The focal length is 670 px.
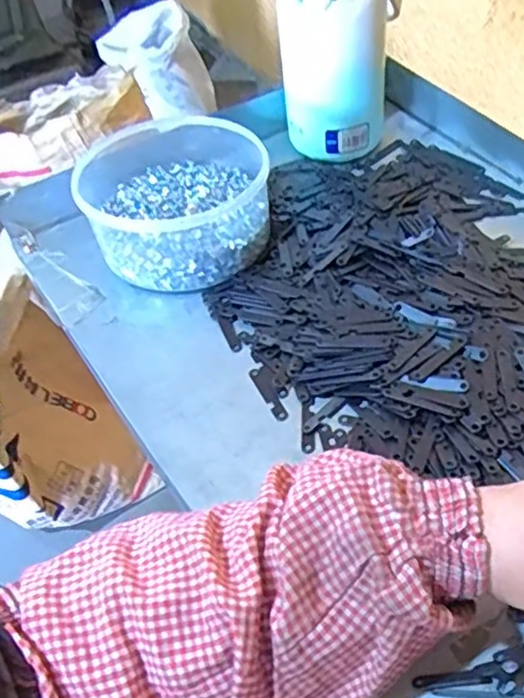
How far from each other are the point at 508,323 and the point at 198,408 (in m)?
0.23

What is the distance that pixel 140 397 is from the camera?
1.541 ft

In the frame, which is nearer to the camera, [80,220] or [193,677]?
[193,677]

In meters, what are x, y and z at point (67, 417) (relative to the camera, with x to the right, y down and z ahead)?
(-0.377, 0.140, 1.339)

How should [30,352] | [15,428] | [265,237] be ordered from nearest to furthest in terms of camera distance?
[265,237] → [15,428] → [30,352]

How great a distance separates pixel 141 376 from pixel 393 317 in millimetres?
186

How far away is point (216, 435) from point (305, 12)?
0.36 metres

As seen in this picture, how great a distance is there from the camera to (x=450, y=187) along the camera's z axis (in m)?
0.61

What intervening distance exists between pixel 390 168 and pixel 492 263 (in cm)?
17.2

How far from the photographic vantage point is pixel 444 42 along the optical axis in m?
1.73

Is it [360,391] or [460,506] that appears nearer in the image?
[460,506]

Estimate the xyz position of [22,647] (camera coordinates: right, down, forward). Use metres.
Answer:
(-0.105, 0.131, 0.286)

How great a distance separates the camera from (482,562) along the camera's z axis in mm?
265

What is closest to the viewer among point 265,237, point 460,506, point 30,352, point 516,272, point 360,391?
point 460,506

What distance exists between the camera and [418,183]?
61.3 centimetres

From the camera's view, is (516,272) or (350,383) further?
(516,272)

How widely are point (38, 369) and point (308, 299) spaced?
1036 mm

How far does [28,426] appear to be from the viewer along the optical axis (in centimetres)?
128.2

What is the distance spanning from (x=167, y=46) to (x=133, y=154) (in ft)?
5.64

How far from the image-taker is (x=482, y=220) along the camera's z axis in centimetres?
56.5

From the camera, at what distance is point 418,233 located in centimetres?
54.1

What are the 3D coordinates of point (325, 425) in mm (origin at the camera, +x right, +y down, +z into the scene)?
(42, 51, 431)

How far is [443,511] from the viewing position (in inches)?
10.97
